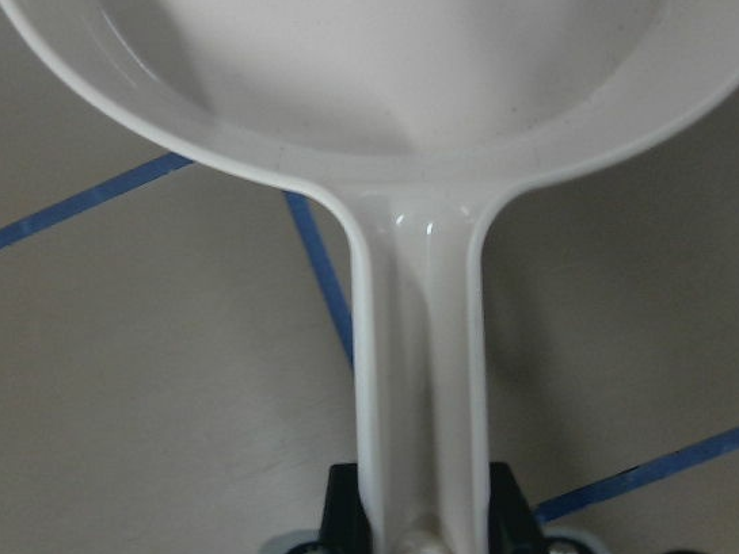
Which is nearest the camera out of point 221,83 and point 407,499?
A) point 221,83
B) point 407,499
B)
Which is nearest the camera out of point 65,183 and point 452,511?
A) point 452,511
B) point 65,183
A)
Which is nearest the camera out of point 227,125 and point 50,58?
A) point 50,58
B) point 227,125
A)
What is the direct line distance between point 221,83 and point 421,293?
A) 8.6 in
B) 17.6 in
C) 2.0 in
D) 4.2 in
D)
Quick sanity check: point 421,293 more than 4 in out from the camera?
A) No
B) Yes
B)
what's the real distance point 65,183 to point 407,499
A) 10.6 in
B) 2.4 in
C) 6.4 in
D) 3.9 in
A)
